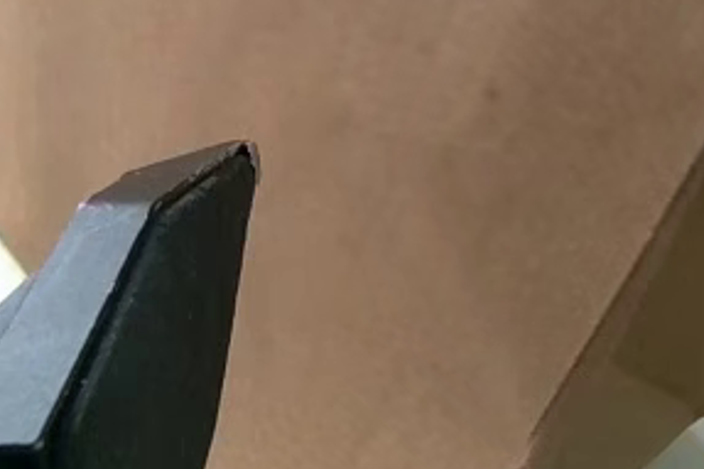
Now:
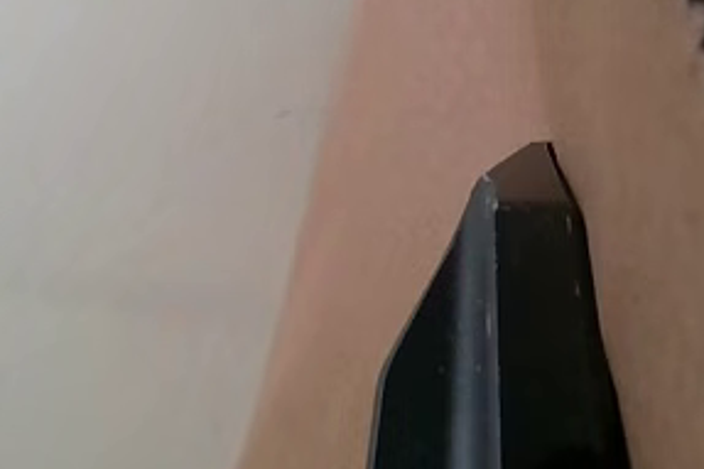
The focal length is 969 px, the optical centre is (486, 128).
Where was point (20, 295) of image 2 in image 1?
out of view
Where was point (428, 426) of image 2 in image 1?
on the gripper
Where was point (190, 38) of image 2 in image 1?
hidden
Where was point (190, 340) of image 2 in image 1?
out of view
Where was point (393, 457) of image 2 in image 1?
on the gripper
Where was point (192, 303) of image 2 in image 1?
out of view
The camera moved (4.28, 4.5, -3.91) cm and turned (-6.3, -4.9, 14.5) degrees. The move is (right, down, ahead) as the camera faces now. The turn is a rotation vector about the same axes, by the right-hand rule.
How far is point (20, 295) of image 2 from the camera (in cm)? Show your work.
Same point in image 1: out of view, so can't triangulate
Estimated depth ≈ 17.6 cm
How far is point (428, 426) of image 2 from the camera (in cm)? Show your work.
Same point in image 1: it moves with the camera, so can't triangulate
Estimated depth ≈ 6.2 cm
